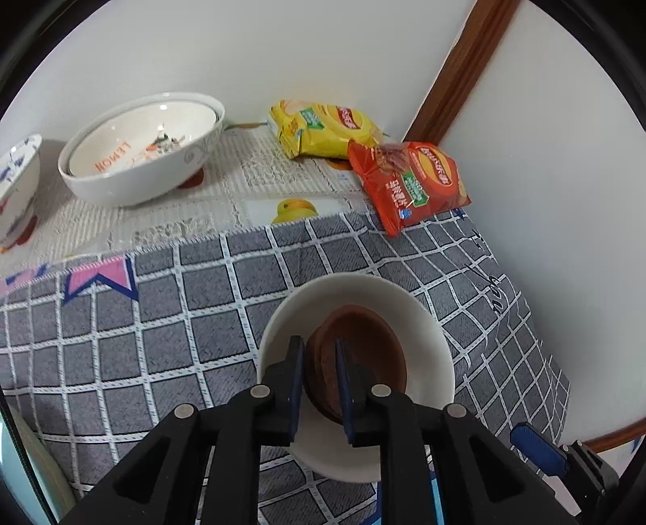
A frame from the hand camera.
The photo places the point at <285, 350> at a depth of 0.127 meters.
The Euclidean distance from the point at <155, 375> to the point at <285, 350> measures 0.100 meters.
The point at <161, 184> appears at a camera distance of 0.176 meters.
